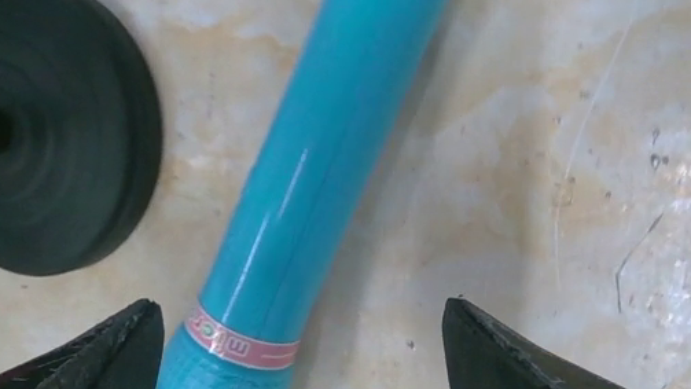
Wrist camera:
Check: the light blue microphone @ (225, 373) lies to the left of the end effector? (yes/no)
yes
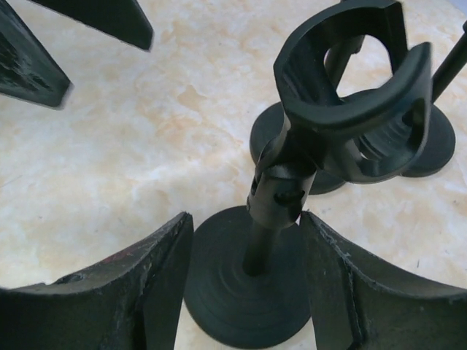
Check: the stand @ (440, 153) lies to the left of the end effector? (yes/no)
no
